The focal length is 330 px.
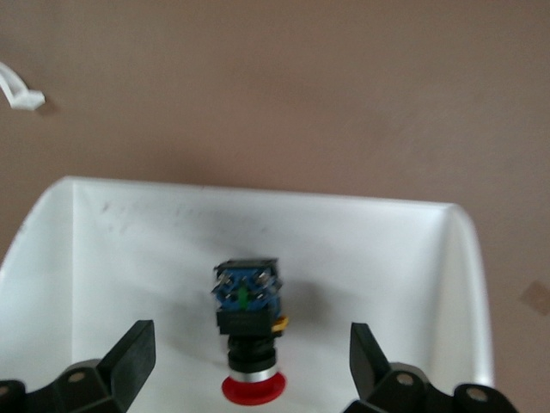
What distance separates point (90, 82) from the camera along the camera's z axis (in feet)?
1.216

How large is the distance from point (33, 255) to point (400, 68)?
0.333m

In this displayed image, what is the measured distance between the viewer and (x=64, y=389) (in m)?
0.100

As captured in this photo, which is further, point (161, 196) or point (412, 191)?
point (412, 191)

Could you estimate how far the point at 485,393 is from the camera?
95 millimetres

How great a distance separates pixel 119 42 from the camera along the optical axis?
36.0 cm

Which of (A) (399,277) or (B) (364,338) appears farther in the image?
(A) (399,277)

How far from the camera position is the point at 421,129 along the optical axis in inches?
12.51

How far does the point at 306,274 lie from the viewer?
0.216 meters

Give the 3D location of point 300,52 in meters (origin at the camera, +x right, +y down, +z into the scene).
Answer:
(0.023, -0.154, 0.330)

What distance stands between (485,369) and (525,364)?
222 millimetres

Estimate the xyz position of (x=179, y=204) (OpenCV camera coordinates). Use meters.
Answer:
(-0.064, -0.002, 0.219)

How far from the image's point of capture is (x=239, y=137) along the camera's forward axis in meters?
0.349

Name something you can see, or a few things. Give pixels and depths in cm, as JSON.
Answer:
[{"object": "red button", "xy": [250, 345], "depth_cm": 18.9}]

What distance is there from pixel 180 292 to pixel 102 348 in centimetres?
7.0

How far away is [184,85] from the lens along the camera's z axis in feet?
1.158

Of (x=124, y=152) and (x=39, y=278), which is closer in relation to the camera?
(x=39, y=278)

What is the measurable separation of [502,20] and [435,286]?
0.259m
